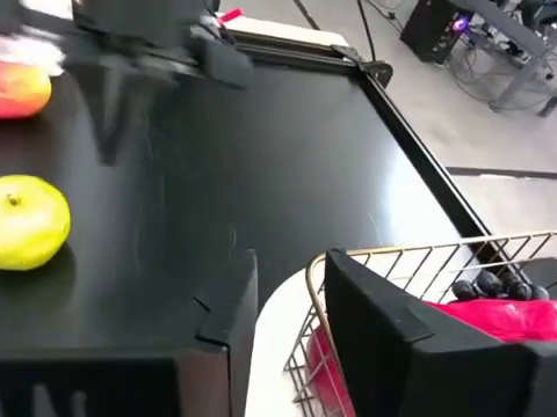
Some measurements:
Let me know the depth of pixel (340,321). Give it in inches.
About 3.5 inches
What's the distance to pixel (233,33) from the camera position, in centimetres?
About 66.4 centimetres
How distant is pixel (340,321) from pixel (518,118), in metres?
About 3.543 metres
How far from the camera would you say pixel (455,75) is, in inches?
About 128.1 inches
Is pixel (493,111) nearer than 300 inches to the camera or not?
Yes
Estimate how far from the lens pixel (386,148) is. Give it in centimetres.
About 59.4 centimetres
